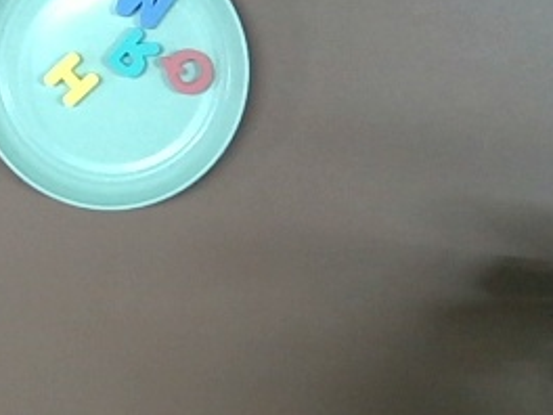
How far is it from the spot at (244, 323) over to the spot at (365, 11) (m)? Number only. 0.25
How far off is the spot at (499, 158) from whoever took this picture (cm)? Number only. 64
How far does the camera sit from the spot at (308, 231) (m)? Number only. 0.64
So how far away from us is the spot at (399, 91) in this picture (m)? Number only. 0.62
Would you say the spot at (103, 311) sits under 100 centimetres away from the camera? Yes.
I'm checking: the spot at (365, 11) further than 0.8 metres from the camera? No.
